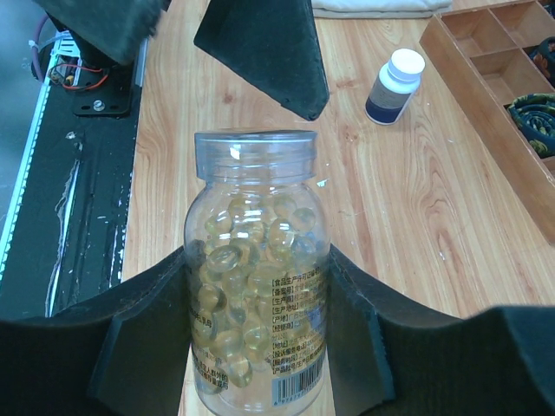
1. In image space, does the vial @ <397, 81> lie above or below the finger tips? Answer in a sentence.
In the image, the vial @ <397, 81> is above the finger tips.
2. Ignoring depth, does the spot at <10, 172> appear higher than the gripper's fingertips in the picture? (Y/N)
Y.
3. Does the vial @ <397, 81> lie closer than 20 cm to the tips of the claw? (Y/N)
N
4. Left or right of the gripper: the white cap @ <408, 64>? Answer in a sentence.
The white cap @ <408, 64> lies to the gripper's right.
